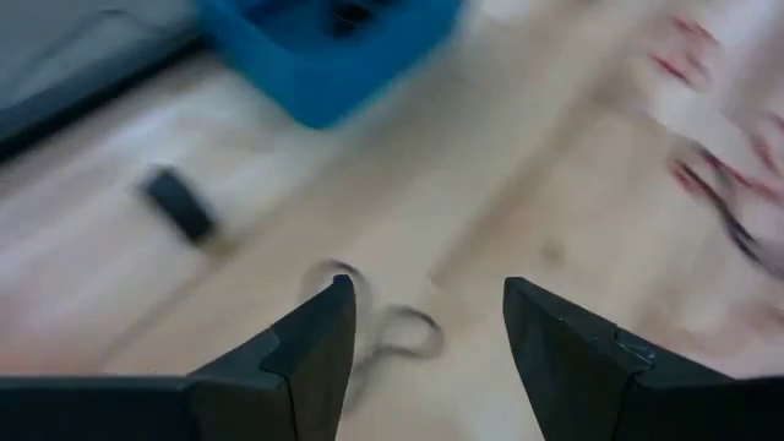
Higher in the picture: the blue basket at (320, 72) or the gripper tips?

the blue basket at (320, 72)

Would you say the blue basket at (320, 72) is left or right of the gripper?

left

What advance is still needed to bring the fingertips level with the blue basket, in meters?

0.132

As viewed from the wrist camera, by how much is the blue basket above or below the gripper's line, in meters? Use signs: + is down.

-0.059

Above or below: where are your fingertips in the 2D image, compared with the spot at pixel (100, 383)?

above

